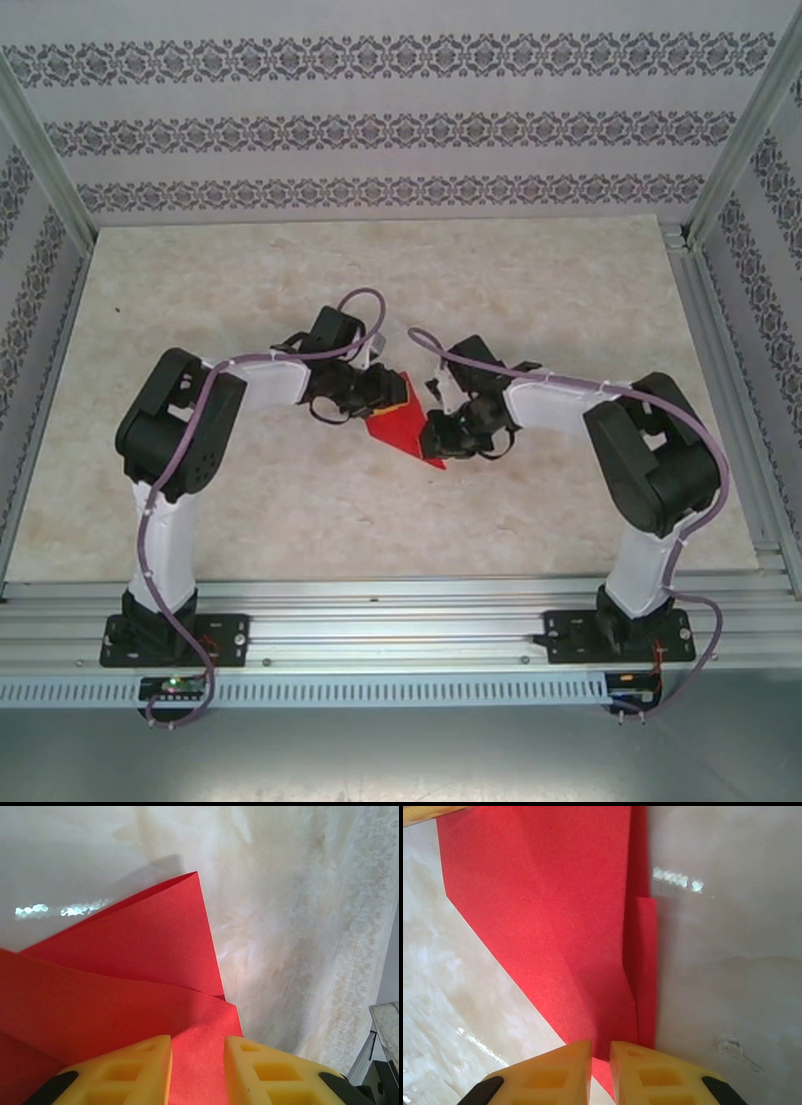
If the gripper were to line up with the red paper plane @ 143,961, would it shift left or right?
left
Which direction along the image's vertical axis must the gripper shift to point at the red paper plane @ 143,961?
up
